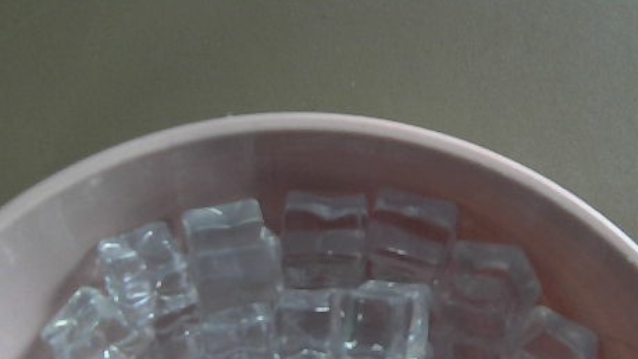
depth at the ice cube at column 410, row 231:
7 inches
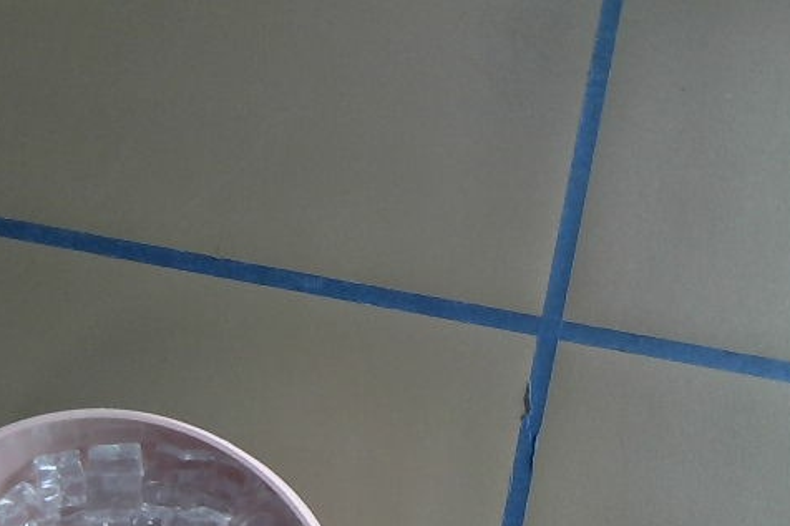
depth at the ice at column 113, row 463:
13 inches
